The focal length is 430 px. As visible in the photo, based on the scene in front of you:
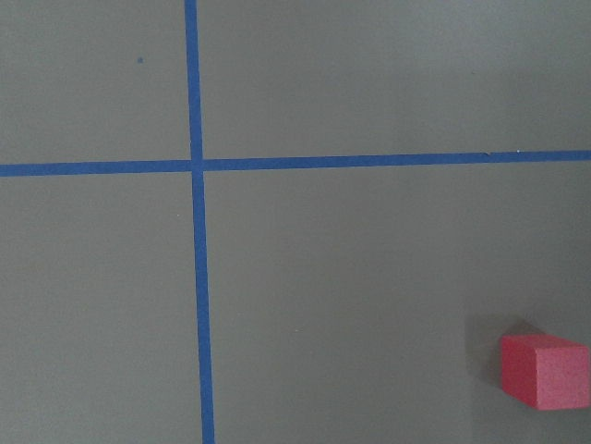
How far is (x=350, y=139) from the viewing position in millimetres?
387

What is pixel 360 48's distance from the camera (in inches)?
15.37

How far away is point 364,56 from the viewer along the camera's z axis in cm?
39.1

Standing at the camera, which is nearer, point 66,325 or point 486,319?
point 66,325

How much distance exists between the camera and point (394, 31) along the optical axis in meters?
0.395

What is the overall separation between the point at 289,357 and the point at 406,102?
0.253 meters

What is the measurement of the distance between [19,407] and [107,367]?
0.246 feet

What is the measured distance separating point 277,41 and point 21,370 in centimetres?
35.1

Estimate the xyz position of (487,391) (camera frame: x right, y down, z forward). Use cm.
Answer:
(17.7, 15.5, 39.5)

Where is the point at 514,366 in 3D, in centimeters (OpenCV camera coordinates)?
(19.3, 12.5, 37.6)

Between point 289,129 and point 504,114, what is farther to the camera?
point 504,114

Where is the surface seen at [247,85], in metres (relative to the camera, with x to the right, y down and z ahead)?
(-0.043, -0.121, 0.377)

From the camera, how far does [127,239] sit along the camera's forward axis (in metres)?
0.361

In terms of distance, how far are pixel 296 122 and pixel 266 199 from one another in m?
0.074

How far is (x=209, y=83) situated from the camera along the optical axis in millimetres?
373

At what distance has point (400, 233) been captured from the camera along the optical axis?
0.390 m

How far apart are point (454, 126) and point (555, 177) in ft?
0.365

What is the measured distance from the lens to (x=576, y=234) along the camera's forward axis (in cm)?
41.1

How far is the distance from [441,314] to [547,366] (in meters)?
0.090

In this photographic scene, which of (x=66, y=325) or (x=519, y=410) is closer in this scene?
(x=66, y=325)

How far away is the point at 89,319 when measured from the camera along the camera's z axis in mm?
355
